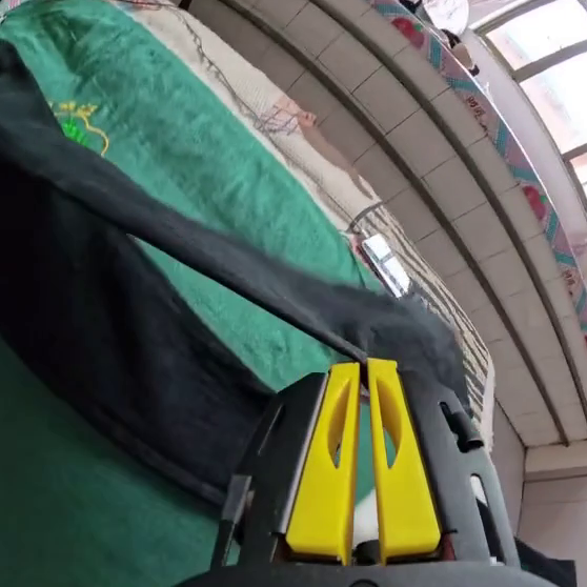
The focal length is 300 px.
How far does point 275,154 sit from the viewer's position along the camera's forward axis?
543 millimetres

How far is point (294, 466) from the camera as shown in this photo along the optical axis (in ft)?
0.23

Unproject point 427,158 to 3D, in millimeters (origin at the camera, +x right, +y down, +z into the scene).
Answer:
(493, -568, 1074)

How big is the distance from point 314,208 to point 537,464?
2.33 m

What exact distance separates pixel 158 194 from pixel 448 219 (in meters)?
1.15

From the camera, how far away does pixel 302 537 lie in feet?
0.17

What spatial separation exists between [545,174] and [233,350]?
3352mm

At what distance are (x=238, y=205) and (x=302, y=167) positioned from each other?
0.682ft

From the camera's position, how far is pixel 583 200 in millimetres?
2129

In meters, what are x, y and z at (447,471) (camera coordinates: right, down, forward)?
(0.037, 0.043, 0.057)

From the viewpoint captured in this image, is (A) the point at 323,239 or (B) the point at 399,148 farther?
(B) the point at 399,148

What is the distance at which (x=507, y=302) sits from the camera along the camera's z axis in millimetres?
1178

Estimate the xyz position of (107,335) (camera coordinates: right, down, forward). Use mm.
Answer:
(-181, 29, 266)

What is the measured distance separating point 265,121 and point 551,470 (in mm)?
2458

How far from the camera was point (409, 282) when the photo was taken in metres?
0.59

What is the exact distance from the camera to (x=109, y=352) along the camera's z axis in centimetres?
25.9

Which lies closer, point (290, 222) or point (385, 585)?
point (385, 585)

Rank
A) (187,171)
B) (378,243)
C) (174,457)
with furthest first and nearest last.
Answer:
(378,243)
(187,171)
(174,457)

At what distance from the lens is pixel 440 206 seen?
1.15 meters

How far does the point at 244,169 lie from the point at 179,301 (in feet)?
0.78

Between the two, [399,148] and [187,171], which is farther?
[399,148]

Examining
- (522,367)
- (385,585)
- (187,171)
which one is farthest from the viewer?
(522,367)

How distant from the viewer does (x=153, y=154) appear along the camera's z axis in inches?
15.39
